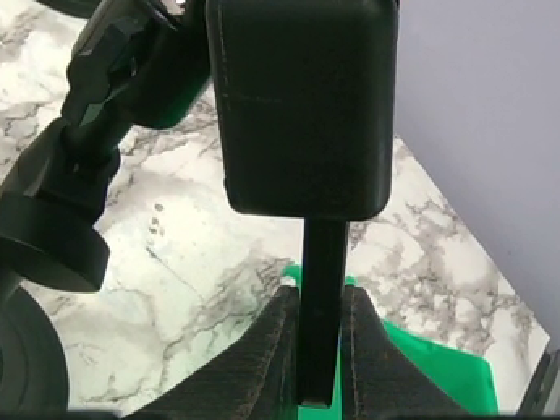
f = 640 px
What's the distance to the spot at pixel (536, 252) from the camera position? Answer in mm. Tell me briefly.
About 661 millimeters from the camera.
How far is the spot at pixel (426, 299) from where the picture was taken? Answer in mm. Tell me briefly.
Close to 528 millimeters.
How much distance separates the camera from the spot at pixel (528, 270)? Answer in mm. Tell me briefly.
Roughly 670 millimeters.
